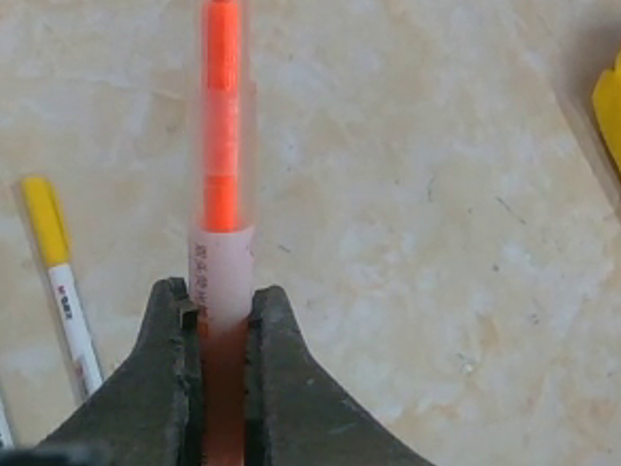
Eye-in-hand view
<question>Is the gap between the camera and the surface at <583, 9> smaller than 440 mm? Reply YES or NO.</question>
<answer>NO</answer>
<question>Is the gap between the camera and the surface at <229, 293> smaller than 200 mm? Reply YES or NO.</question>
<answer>YES</answer>
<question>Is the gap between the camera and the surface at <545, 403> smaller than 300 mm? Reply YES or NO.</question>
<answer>NO</answer>
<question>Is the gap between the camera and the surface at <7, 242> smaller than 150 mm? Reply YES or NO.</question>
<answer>NO</answer>
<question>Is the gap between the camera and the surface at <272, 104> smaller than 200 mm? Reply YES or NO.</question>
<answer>NO</answer>
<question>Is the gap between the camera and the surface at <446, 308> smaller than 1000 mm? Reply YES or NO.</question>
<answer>YES</answer>
